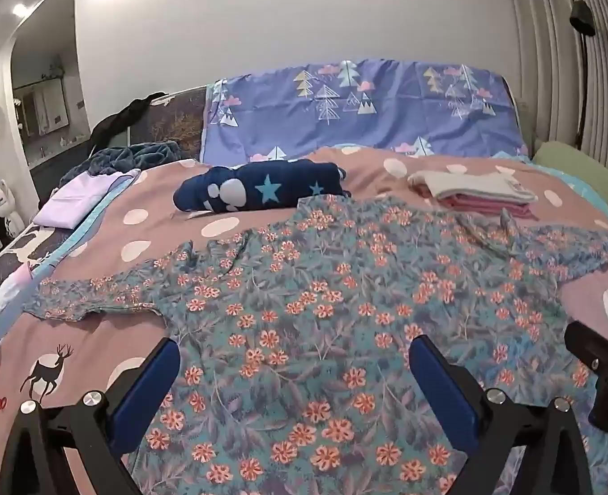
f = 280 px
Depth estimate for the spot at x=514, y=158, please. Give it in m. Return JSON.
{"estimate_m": 0.824}

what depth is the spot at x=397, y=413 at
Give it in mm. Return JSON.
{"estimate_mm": 171}

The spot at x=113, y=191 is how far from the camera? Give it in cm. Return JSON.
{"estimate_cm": 67.9}

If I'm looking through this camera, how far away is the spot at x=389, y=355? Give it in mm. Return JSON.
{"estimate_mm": 217}

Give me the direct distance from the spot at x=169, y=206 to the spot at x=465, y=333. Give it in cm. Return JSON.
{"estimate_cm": 67.4}

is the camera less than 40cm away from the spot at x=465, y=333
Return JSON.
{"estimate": true}

